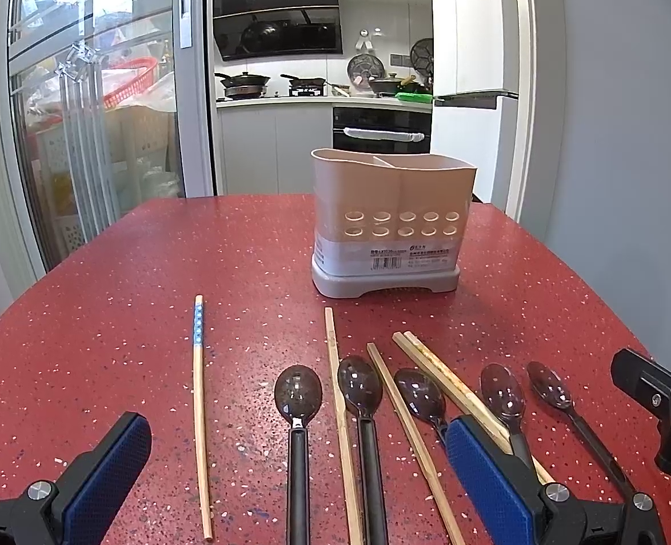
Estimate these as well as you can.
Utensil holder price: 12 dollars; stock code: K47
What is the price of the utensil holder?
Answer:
The utensil holder costs 12 dollars.
Please report the distance between the lens and pixel (522, 440). (in millimetres) Answer in a sentence.
Answer:
The scene depth at pixel (522, 440) is 183mm.
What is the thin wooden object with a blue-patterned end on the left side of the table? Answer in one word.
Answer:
Chopstick
Is pixel (212, 344) or the red speckled table at (122, 278) the nearer one? Answer in a sentence.
Answer:
In the comparison between pixel (212, 344) and the red speckled table at (122, 278), the closer to the camera is pixel (212, 344).
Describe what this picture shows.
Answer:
Dark plastic spoons and wooden chopsticks lie on a red speckled table in front of a utensil holder, with a kitchen in the background and gripper parts at the edges.
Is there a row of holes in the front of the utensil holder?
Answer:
Yes, there are holes.
